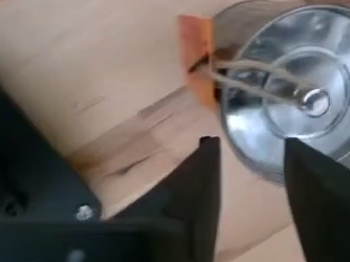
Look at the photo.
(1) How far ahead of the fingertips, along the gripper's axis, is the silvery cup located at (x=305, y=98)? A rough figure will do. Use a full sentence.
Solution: The axial distance from the jaws to the silvery cup located at (x=305, y=98) is 0.03 m.
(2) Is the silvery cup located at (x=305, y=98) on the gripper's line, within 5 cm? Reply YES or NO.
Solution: YES
